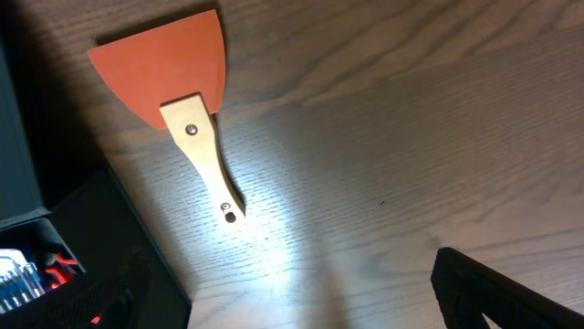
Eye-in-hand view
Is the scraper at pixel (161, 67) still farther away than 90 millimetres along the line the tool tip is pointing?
yes
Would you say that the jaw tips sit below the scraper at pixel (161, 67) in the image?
yes
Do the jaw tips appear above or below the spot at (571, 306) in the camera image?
above
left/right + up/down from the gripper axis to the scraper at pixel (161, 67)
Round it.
10 centimetres to the left and 4 centimetres up
